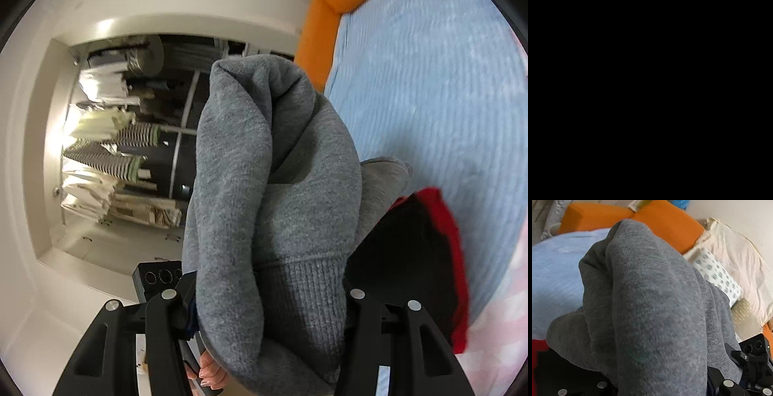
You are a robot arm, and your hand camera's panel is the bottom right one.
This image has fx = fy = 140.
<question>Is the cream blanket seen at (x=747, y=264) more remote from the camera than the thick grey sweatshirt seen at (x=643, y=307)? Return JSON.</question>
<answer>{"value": true}</answer>
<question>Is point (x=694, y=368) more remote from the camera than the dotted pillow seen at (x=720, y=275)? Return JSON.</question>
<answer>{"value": false}</answer>
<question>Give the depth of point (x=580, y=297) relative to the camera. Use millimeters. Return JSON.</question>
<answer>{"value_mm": 419}</answer>
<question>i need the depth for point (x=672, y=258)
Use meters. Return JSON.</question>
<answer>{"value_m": 0.11}</answer>
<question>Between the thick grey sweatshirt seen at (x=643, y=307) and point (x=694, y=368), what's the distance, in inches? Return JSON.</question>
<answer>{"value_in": 2}</answer>
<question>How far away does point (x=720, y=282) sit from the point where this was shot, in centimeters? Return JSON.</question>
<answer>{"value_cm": 77}</answer>
